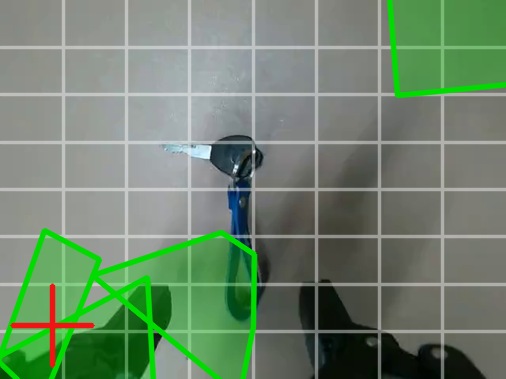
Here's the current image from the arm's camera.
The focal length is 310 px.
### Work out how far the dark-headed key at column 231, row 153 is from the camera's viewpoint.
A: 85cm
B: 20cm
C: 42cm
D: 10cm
B

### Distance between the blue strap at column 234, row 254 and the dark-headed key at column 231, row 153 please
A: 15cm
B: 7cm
B

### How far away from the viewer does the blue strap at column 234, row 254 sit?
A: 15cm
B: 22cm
B

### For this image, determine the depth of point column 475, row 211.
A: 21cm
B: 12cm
A

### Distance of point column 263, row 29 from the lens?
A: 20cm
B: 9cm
A

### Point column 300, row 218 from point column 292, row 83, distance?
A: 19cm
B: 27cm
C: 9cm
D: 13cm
C

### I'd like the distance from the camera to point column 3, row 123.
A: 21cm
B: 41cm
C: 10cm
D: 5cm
A

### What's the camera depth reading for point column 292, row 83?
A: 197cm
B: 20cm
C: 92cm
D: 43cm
B

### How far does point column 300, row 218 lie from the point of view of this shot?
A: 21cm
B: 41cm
A

